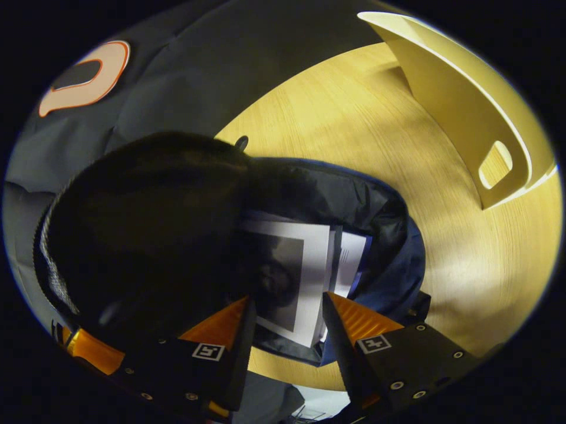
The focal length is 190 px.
Q: what is distance of the point at x=323, y=204 to the camera
A: 23.7 cm
Q: Need the farther of the point at x=320, y=213 and the point at x=230, y=88 from the camera.
A: the point at x=230, y=88
Q: In this picture, how far from the camera is the point at x=323, y=110?
A: 29.1 cm
Q: Which one is less deep in the scene, the point at x=301, y=147 or the point at x=359, y=136?
A: the point at x=359, y=136
Q: Estimate the distance between the camera and the point at x=362, y=100.
A: 24.2 cm
Q: How distant is the point at x=301, y=147 from the point at x=323, y=110?
A: 9.3 cm
Q: How much distance lies between the point at x=230, y=88 and the point at x=323, y=204, point to point?
A: 37.2 cm
